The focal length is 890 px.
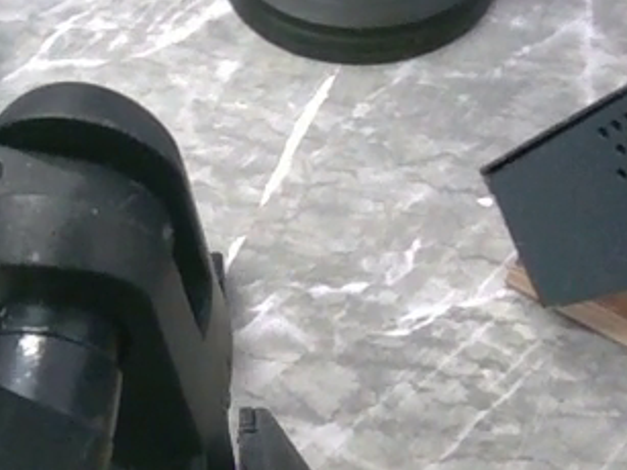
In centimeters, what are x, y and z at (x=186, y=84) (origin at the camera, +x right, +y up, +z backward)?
(-4.8, 5.6, -33.6)

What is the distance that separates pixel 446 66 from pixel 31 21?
164 millimetres

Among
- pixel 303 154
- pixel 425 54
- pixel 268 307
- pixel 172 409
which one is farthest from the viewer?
pixel 425 54

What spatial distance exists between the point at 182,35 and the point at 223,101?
1.50 inches

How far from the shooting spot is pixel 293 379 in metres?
0.27

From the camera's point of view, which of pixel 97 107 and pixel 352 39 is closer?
pixel 97 107

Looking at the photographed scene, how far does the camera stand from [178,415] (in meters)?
0.10

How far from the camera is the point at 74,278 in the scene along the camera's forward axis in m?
0.09

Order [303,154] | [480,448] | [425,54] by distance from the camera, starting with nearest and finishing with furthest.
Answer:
[480,448], [303,154], [425,54]

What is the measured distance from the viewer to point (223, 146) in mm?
319

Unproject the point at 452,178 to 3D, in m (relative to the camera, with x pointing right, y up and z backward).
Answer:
(0.046, 0.018, -0.312)

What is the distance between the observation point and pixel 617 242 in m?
0.22

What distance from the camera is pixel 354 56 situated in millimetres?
339

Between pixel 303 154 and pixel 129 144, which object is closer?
pixel 129 144

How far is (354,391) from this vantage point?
0.872ft

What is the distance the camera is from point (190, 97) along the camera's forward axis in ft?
1.09

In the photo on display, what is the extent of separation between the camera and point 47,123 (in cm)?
10.7

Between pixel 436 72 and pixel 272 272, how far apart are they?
4.15 inches

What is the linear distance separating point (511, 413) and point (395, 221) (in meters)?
0.07

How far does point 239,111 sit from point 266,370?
4.15 inches

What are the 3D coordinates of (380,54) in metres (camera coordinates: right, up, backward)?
(0.024, 0.066, -0.340)

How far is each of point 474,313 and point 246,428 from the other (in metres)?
0.16

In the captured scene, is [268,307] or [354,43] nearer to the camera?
[268,307]
